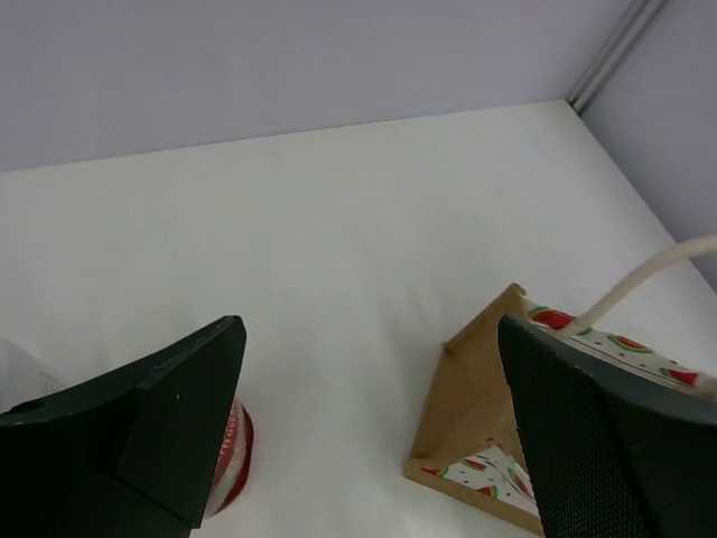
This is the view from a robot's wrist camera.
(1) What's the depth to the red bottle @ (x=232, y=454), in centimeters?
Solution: 29.0 centimeters
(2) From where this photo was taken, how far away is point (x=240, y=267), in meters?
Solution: 0.465 meters
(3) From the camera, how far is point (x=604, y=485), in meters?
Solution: 0.081 meters
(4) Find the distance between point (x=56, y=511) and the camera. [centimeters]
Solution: 6.6 centimeters
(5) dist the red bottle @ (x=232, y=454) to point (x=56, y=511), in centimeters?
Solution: 24.4 centimeters
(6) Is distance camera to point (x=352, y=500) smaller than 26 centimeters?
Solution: no
